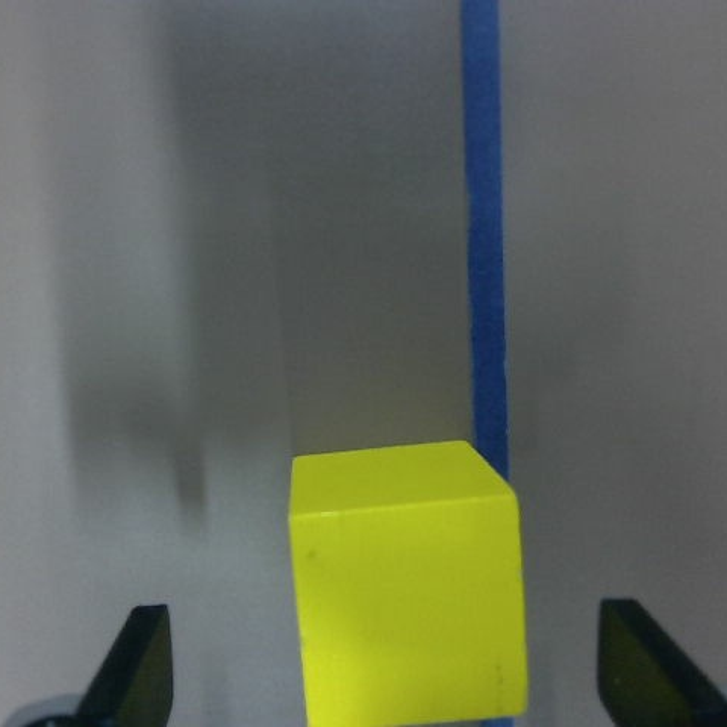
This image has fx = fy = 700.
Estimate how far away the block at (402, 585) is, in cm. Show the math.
Actual size ≈ 4.9 cm
Opposite edges: (295, 596), (520, 574)
Size in the image = √((520 - 295)² + (596 - 574)²) = 226 px
Distance from the camera = focal length × actual size / size in the image = 700 × 4.9 / 226 = 15.2 cm
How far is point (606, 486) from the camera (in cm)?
20.0
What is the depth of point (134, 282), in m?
0.190
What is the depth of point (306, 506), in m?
0.155
